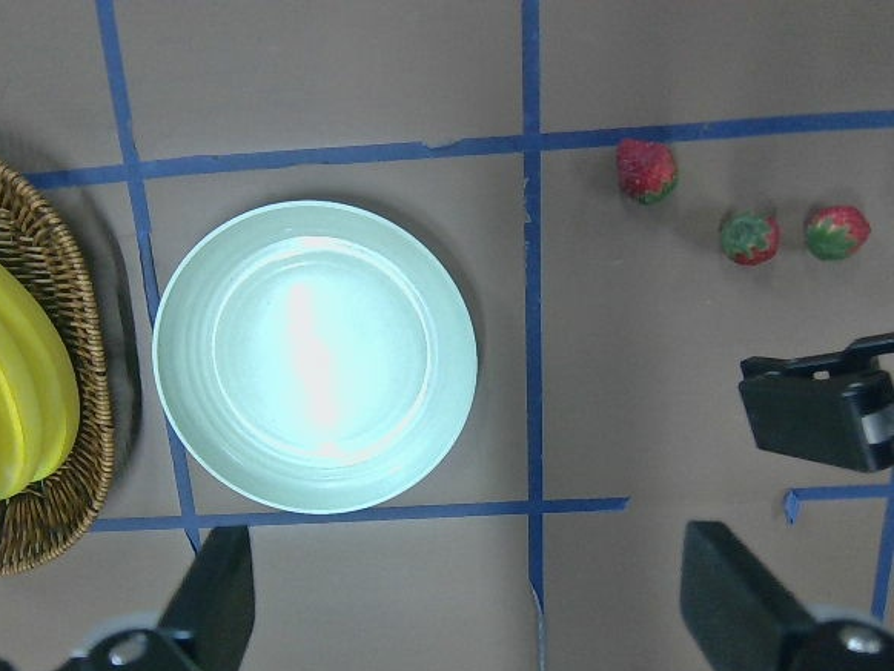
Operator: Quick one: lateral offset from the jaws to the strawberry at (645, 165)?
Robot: I'd say 4.4 inches to the right.
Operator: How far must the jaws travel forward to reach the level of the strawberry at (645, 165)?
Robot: 10.5 inches more.
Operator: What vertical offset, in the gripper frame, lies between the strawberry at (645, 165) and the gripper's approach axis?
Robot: That's 3.9 inches up, gripper frame.
